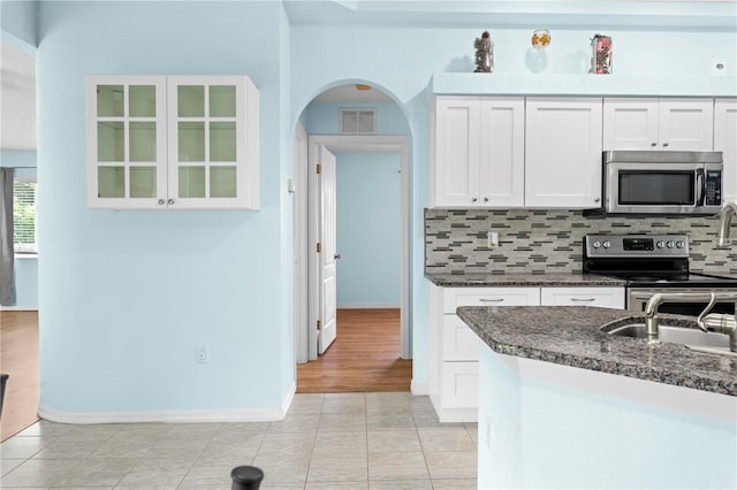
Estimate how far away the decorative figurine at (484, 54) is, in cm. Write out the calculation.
Edges: (484, 31), (484, 73)
Actual size ≈ 28.1 cm
Size in pixels = 73 - 31 = 42 px
Focal length ≈ 520 px
Depth = focal length × actual size / size in pixels = 520 × 28.1 / 42 = 347.9 cm
